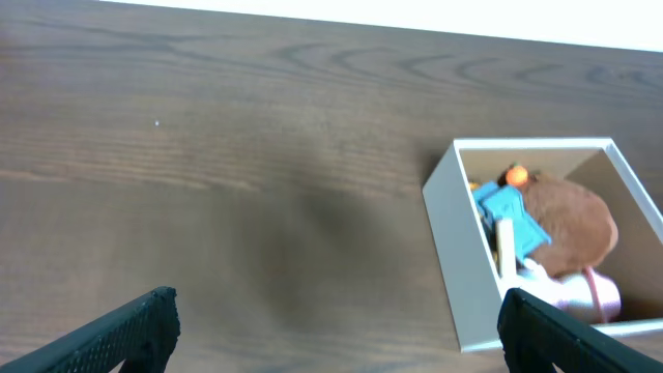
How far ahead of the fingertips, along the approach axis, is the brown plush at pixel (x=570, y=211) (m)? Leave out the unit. 0.215
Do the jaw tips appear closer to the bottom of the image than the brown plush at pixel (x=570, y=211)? yes
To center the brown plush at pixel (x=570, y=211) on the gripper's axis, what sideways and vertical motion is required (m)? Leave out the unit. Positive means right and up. 0.233, -0.094
